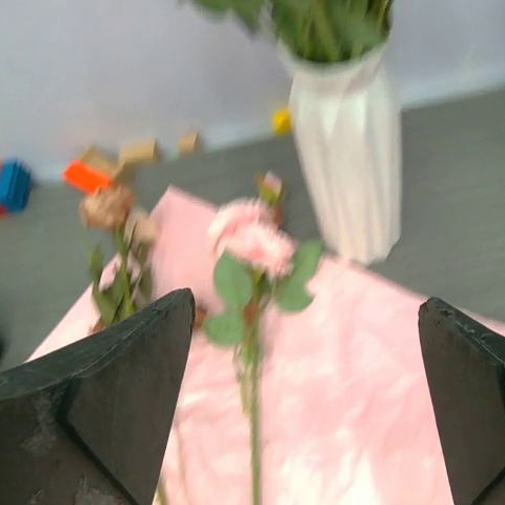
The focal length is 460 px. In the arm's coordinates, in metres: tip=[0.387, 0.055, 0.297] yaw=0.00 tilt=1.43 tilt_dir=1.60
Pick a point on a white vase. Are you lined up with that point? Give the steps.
White vase: pixel (342, 99)
Spot straight below the gripper: (371, 441)
Gap right in the picture ≈ 0.010 m, after correcting for the viewing angle (in raw pixels, the point is left of the landing spot)
Gap up in the picture ≈ 0.170 m
Picture right, in the arm's axes = (cos(yaw), sin(yaw)) = (cos(0.00), sin(0.00)) = (1.000, 0.000)
Picture up, in the arm's axes = (-sin(yaw), cos(yaw)) = (0.000, 1.000)
Move = gap right × picture right + gap up × picture up = 0.010 × (1.000, 0.000) + 0.170 × (0.000, 1.000) = (0.010, 0.170) m
Target = tip + move = (0.387, 0.055) + (0.010, 0.170) = (0.397, 0.225) m
Distance to move = √(0.010² + 0.170²) = 0.170 m
Lined up (within 0.02 m)? 0.170 ≥ 0.02, so no
